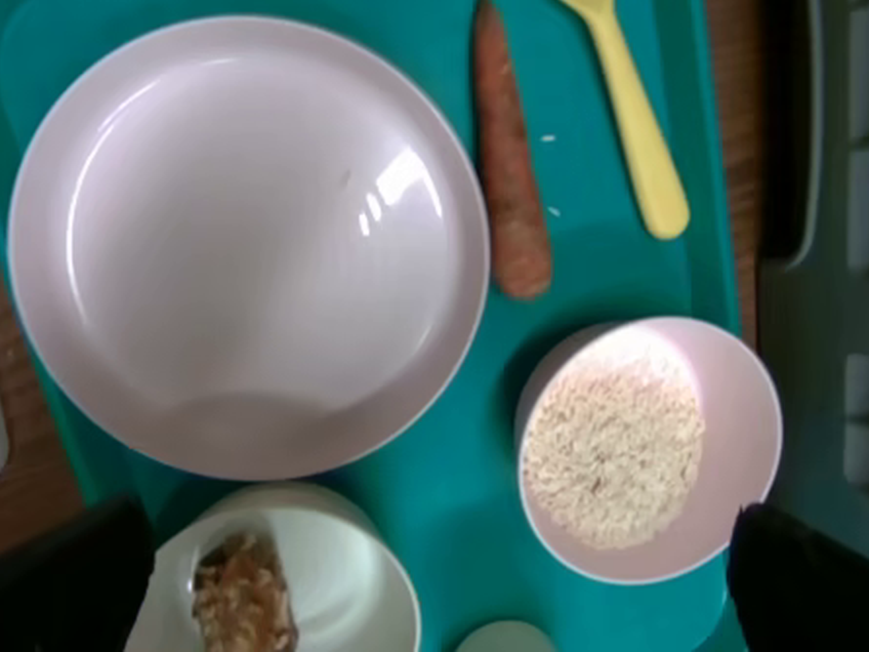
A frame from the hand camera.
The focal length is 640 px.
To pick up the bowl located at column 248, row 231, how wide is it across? 18.4 centimetres.
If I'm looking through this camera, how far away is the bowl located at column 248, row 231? 26.7 centimetres.
